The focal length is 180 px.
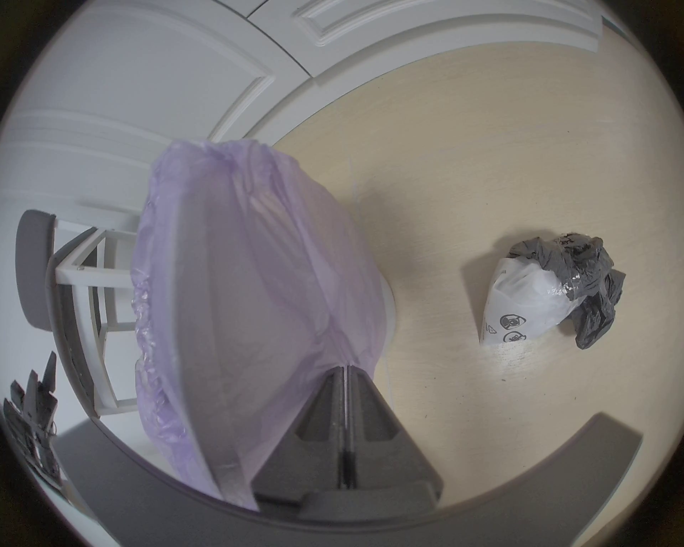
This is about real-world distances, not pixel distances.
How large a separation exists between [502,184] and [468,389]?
264mm

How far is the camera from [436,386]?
0.20 m

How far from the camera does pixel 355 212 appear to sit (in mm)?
294

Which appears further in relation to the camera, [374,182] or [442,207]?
[374,182]

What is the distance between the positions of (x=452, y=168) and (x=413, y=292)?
0.592 ft

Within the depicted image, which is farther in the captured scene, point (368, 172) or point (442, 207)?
point (368, 172)

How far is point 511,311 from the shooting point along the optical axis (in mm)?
123

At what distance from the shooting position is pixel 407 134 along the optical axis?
0.24m

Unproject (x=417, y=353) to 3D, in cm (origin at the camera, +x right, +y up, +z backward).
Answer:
(10.1, -10.7, -22.6)

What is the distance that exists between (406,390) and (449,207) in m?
0.26

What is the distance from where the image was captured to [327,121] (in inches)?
13.28

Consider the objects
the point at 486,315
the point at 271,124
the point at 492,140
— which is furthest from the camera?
the point at 271,124

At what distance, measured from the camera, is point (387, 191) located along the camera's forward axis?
0.26 m

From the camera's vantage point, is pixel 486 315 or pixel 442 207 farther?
pixel 442 207

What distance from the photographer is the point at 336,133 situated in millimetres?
321

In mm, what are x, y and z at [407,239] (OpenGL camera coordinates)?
(90, 48, -245)

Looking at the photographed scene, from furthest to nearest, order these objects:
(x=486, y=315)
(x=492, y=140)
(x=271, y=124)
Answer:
(x=271, y=124) → (x=492, y=140) → (x=486, y=315)

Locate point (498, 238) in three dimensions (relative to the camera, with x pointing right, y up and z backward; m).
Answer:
(0.189, 0.042, -0.180)

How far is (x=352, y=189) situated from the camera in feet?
0.97

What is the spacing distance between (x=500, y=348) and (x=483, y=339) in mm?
30

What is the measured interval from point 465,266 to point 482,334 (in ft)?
0.28

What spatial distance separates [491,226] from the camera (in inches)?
7.26

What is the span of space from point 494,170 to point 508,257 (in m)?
0.12
